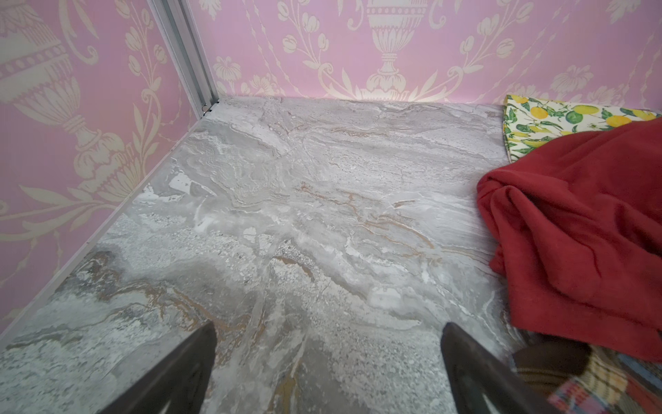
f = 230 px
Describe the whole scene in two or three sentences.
A grey surface with a marble-like pattern is bordered by pink walls decorated with pale urns and floral designs. Cloths are gathered along the right side, including a red one and one with a lemon print, while most of the surface is clear. Two dark, blurry gripper fingers reach in from the bottom edge.
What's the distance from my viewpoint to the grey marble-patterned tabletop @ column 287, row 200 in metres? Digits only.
0.233
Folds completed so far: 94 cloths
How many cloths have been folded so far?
94 cloths
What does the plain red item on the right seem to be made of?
Soft fabric
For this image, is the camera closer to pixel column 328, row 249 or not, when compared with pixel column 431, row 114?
Yes
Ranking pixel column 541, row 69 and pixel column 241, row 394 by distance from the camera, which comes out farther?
pixel column 541, row 69
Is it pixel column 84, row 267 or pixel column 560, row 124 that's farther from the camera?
pixel column 560, row 124
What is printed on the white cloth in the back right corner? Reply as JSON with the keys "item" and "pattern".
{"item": "white cloth", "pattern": "yellow lemons and green leaves"}
